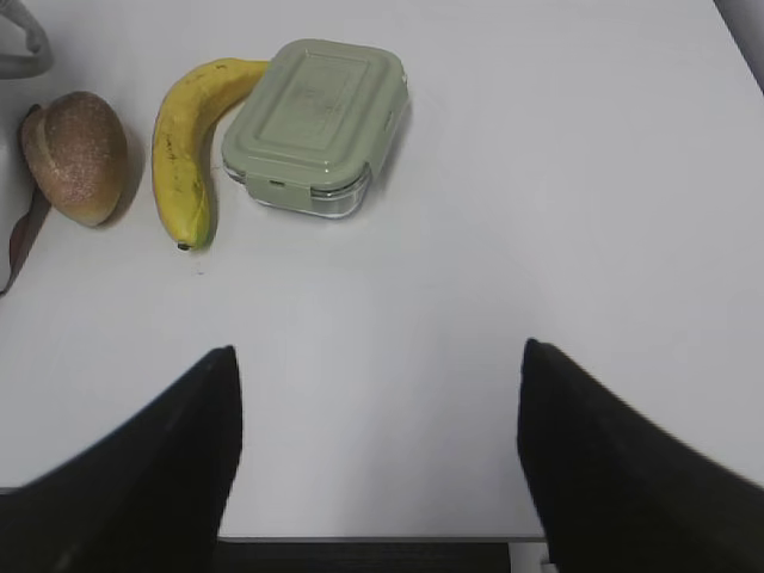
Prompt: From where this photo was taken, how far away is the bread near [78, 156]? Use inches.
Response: roughly 15.7 inches

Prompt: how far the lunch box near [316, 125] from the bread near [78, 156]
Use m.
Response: roughly 0.163 metres

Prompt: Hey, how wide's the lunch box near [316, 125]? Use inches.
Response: roughly 4.3 inches

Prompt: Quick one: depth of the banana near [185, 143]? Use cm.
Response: roughly 43.0 centimetres

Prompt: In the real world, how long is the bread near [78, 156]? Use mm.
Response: roughly 92 millimetres

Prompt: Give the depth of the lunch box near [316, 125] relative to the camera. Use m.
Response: roughly 0.395 metres

